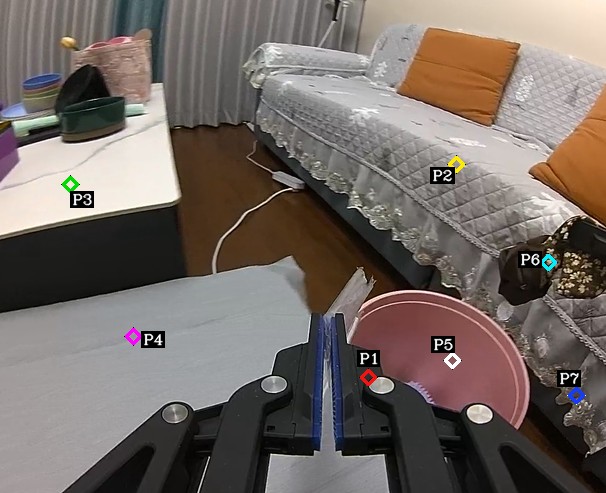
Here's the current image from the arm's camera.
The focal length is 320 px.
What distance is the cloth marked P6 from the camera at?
168 mm.
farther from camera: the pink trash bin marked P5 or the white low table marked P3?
The pink trash bin.
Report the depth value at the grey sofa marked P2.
582 mm.
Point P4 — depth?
274 mm.
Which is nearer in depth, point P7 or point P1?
Point P1.
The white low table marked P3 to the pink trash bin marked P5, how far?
596 mm.
